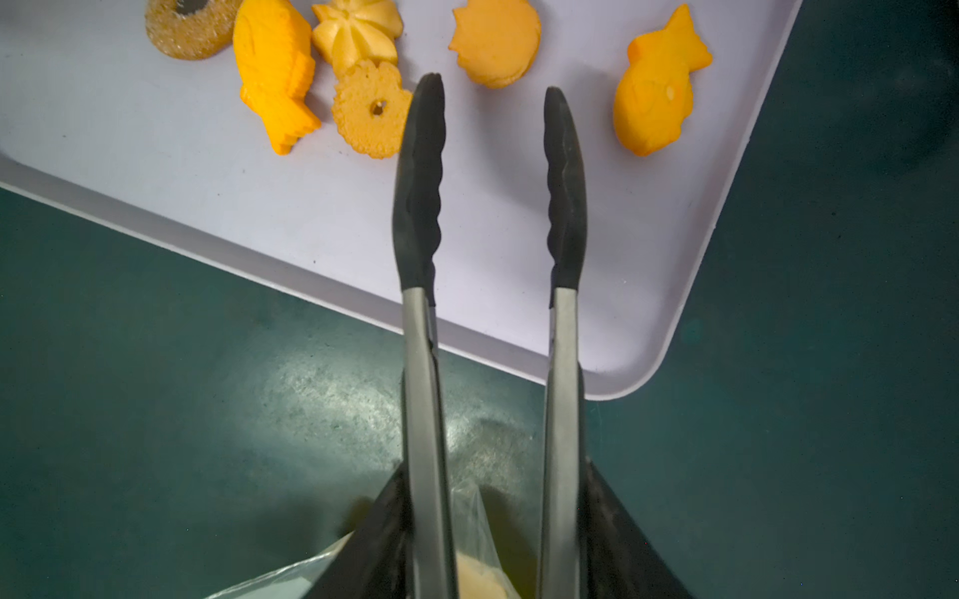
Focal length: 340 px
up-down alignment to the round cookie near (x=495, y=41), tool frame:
116 mm up
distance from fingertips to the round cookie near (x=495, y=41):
174 mm
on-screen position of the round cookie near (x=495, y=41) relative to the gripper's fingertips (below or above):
above
